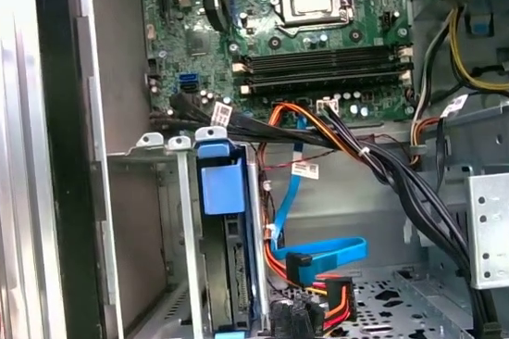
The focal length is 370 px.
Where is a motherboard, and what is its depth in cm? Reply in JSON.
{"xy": [252, 30], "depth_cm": 33.6}
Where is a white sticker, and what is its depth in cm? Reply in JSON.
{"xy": [303, 169], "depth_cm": 29.9}
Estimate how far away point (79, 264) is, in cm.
18.7
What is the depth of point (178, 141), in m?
0.203
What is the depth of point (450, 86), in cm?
34.3
